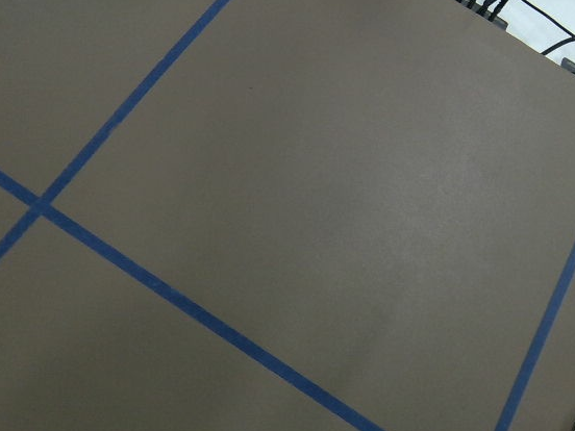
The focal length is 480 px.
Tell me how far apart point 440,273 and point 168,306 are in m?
0.22

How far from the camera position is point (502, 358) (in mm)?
390

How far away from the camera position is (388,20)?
18.54 inches

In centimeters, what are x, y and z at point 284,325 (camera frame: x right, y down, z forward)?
(-0.2, 8.5, 37.5)

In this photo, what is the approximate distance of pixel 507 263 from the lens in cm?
41.4

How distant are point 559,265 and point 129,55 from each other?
421mm

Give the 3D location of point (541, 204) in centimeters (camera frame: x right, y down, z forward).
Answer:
(23.1, -1.0, 43.5)

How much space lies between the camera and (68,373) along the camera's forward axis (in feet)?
1.13

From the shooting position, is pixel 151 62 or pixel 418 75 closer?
pixel 151 62

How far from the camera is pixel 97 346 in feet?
1.16

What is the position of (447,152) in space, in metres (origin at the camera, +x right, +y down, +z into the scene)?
(0.147, -0.058, 0.437)

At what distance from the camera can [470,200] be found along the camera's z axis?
42.6cm

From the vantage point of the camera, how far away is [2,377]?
0.34m

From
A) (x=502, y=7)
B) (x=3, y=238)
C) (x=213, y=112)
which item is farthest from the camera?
(x=502, y=7)

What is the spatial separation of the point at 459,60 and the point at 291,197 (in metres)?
0.23

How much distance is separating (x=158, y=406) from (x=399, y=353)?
0.18 m

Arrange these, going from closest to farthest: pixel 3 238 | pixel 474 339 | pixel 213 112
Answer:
pixel 3 238
pixel 474 339
pixel 213 112

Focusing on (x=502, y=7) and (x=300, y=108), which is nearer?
(x=300, y=108)

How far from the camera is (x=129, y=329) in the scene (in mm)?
359

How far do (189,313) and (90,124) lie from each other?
0.583 ft

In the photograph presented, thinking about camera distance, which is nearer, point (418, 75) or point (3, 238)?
point (3, 238)

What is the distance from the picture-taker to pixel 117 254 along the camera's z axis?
37.3cm

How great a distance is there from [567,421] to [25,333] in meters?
0.42
